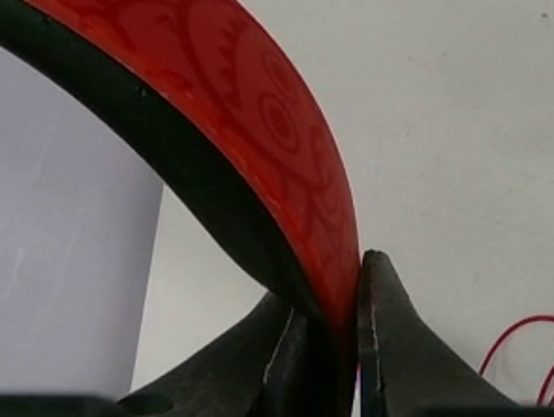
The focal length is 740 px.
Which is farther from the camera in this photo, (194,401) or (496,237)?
(496,237)

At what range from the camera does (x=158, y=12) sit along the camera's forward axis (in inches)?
3.83

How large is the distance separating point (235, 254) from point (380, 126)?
49.3 cm

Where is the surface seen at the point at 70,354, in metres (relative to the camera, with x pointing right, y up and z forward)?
(-0.243, -0.173, 0.920)

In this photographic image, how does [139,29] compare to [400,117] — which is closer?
[139,29]

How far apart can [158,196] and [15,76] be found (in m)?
0.22

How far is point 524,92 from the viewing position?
0.47m

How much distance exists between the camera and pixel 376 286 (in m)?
0.11

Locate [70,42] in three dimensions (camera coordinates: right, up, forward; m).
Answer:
(-0.025, 0.020, 0.093)

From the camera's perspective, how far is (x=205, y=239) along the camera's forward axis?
31.88 inches

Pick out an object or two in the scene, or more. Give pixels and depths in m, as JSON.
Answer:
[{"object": "headphones", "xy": [151, 42], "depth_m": 0.093}]

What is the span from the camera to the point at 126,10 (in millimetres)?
94

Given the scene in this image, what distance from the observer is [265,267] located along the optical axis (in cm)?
10.8

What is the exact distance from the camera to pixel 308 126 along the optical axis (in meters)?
0.11

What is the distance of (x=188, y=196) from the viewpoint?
0.11m

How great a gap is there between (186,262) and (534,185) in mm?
472

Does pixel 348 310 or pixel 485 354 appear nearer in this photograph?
pixel 348 310
